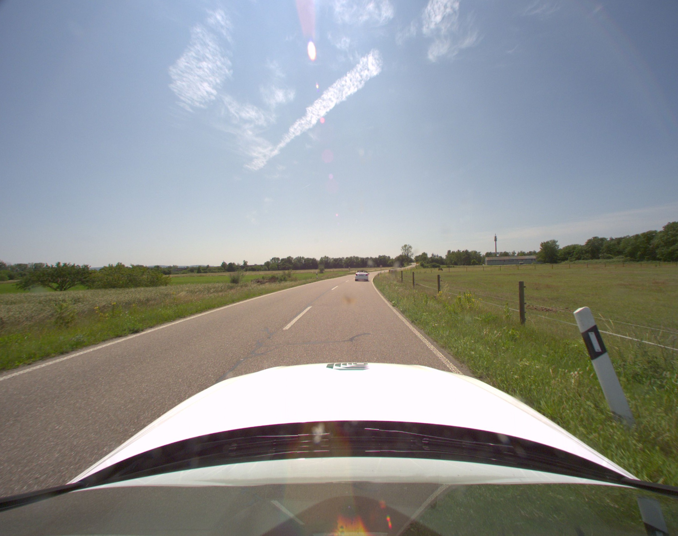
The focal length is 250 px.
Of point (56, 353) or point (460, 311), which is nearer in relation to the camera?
point (56, 353)

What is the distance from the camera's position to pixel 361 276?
3170 cm

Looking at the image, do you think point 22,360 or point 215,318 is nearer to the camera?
point 22,360

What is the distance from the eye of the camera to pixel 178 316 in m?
7.81

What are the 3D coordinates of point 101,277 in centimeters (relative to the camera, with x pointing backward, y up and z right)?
(-3196, -134, -3053)

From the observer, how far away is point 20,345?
466cm

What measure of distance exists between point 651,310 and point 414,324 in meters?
14.4

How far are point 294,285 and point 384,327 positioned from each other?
1621 cm

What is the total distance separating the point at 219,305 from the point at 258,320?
3.72m

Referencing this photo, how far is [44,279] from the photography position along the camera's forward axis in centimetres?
2964

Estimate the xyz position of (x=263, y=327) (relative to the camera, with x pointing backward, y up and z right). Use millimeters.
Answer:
(-6639, -1561, -2094)

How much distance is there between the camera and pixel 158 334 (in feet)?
19.3

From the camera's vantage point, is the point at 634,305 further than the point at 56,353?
Yes

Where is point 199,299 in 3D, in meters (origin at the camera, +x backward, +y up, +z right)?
(-11.82, -1.52, -6.73)

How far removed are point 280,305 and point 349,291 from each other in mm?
6887

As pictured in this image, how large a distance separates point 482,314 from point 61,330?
10958 mm

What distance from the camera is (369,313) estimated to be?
860 cm

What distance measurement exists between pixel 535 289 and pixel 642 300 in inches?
258

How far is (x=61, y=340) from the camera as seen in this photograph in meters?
5.09

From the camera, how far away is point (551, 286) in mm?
23460

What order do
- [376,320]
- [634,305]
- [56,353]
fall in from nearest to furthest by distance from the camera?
[56,353]
[376,320]
[634,305]

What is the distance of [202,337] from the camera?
5.66 m

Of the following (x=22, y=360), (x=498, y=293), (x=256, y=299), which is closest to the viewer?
(x=22, y=360)
